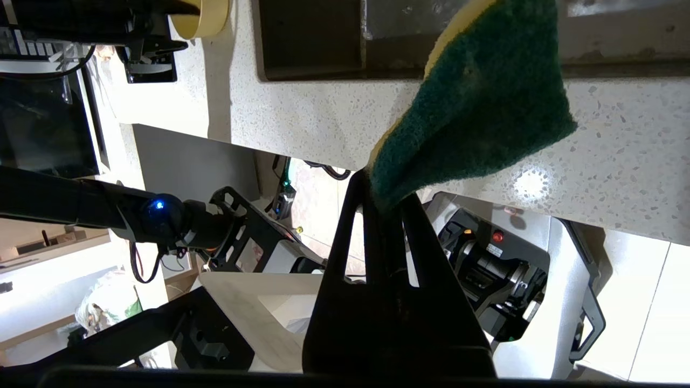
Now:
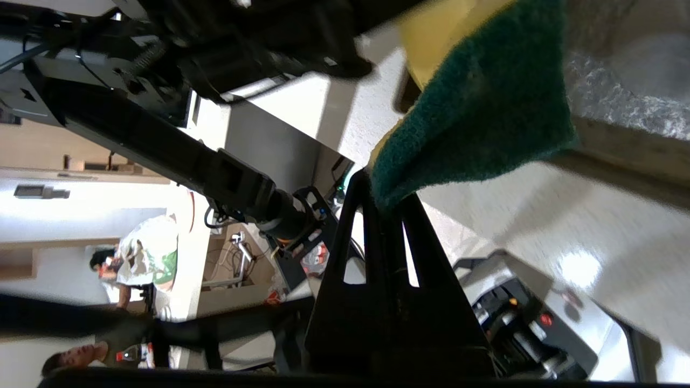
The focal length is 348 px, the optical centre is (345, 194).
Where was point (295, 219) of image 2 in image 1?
[213, 223]
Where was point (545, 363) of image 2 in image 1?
[512, 277]
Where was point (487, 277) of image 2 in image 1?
[437, 217]
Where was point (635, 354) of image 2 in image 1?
[579, 242]
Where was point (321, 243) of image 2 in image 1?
[251, 239]
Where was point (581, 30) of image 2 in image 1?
out of view
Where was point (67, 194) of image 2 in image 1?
[9, 286]
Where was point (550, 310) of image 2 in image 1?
[498, 227]
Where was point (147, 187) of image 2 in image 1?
[93, 250]
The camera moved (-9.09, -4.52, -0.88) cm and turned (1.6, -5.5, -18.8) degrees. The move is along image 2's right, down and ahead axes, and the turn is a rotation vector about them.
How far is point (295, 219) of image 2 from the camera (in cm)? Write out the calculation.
Match in image 1: (213, 223)
Lens distortion: small
Without the rotation = (213, 223) rotated by (-1.6, 5.5, 18.8) degrees = (246, 194)
Shift in x = 246 - 295 = -49 px
Pixels from centre = 246 - 345 = -99 px
Depth = (focal length × move right - pixels from centre × move ahead) / shift = (348 × (-9.09) - (-99) × (-0.88)) / (-49) = (-3163.32 - 87.12) / (-49) = -3250.44 / (-49) = 66.3 cm
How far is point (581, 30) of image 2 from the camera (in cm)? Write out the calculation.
Match in image 1: out of view, so can't triangulate
Depth ≈ 49.8 cm
